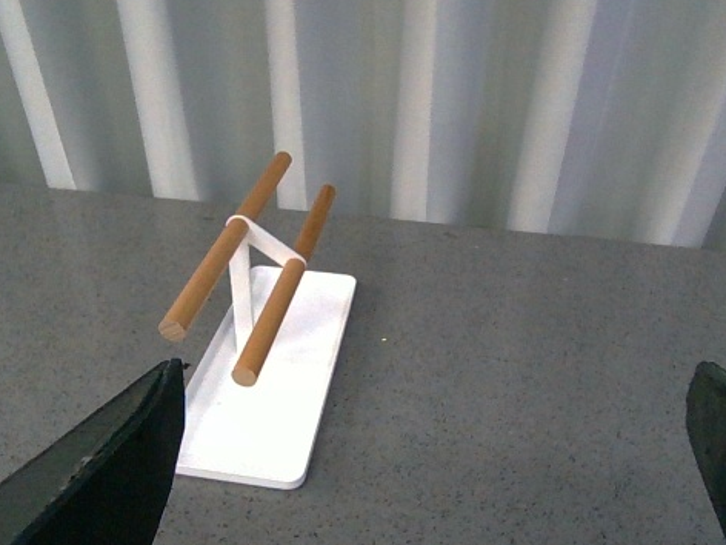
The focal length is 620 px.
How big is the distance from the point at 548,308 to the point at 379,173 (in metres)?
0.262

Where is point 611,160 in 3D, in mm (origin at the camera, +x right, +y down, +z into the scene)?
(283, -127, 689)

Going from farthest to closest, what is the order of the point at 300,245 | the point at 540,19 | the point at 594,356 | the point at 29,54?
the point at 29,54 → the point at 540,19 → the point at 594,356 → the point at 300,245

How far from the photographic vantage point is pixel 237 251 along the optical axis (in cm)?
45.1

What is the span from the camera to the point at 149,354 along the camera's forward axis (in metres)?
0.528

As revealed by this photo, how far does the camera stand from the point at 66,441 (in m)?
0.078

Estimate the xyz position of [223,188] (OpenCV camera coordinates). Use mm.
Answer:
(-175, -106, 777)

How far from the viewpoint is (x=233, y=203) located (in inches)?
30.81

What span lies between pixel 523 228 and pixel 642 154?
156mm

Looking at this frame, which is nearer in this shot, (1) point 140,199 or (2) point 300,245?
(2) point 300,245

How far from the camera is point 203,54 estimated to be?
0.675 metres

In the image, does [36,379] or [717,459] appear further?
[36,379]

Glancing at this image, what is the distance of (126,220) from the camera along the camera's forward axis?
2.380 feet

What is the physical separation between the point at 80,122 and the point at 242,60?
0.226 metres

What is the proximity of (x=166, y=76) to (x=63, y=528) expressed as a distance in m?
0.679

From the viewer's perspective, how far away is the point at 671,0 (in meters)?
0.590

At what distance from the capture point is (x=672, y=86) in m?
0.636
